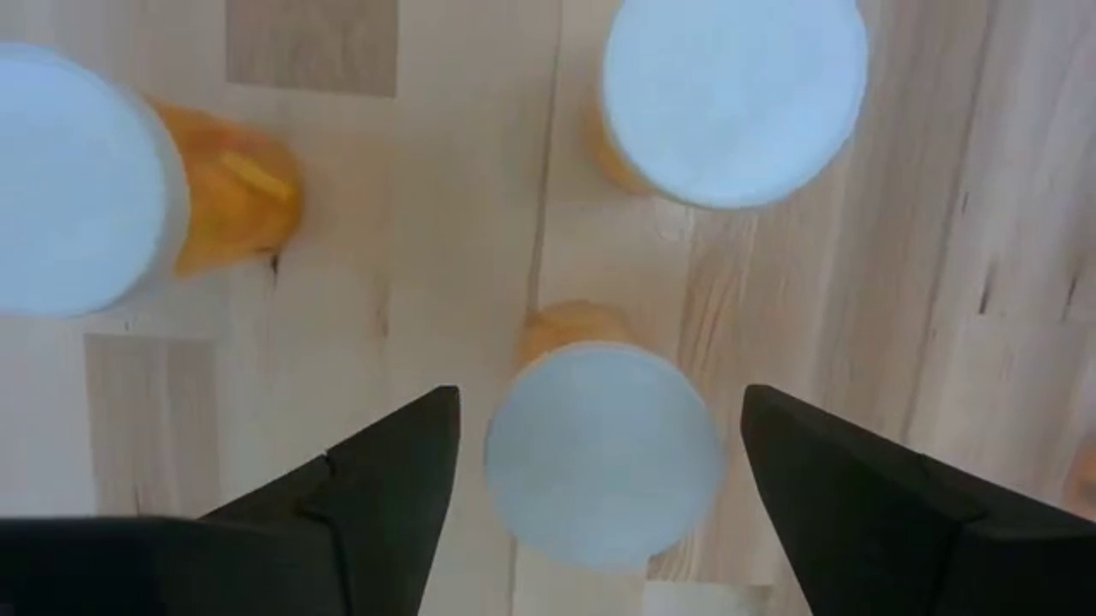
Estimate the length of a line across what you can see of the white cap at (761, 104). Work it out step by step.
True size ≈ 4.4 cm
Opposite edges: (603, 104), (860, 104)
Size in pixels = 860 - 603 = 257 px
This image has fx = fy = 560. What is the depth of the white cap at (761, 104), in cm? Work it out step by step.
Depth = focal length · true size / size in pixels = 560 · 4.4 / 257 = 9.6 cm
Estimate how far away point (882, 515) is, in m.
0.067
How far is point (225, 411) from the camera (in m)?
0.170
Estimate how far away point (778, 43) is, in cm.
9.2
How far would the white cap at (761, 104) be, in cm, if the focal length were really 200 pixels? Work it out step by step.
Depth = focal length · true size / size in pixels = 200 · 4.4 / 257 = 3.4 cm
